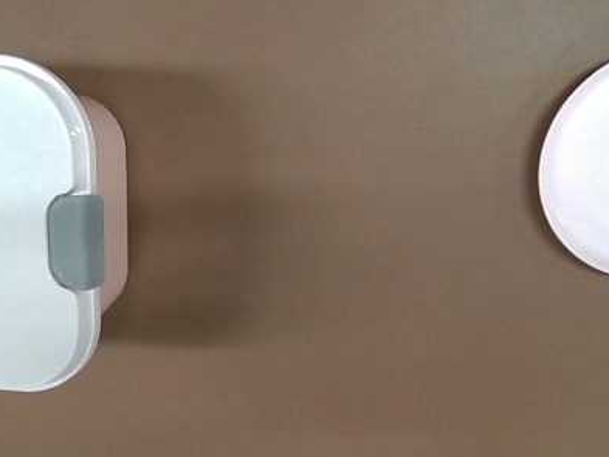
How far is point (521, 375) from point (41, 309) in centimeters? Estimated: 41.5 cm.
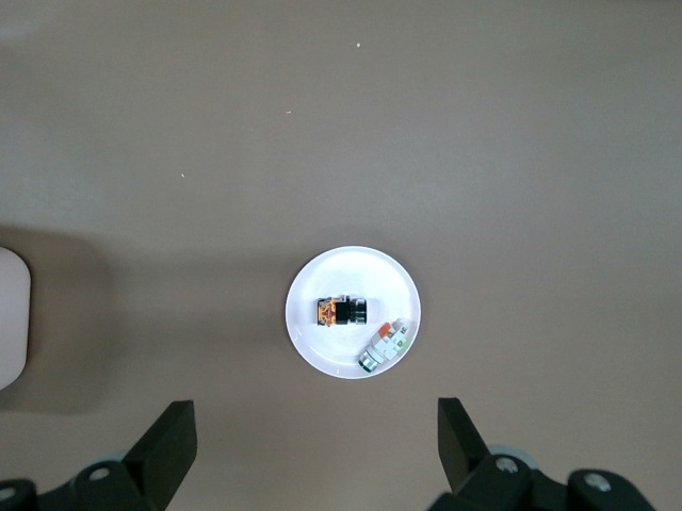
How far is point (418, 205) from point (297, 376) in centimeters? Estimated: 29.4 cm.
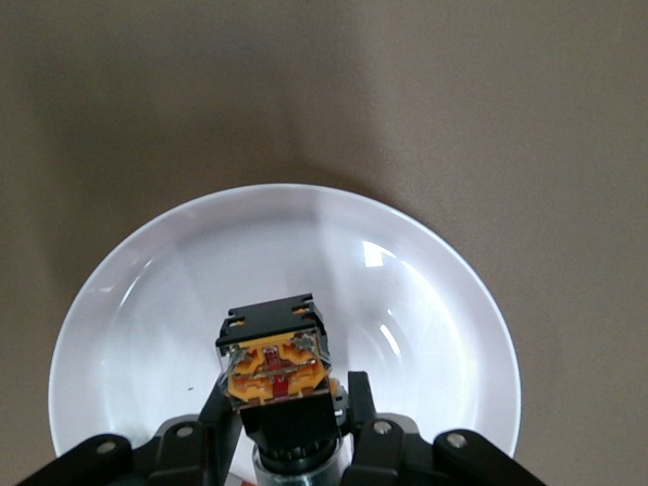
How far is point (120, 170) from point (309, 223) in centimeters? Estimated: 7.7 cm.
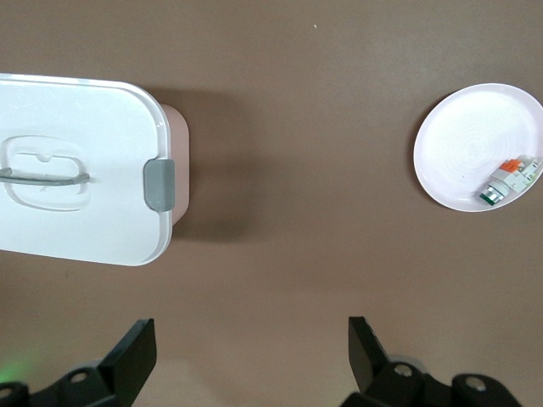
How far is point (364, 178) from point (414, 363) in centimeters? Estimated: 35.8 cm.
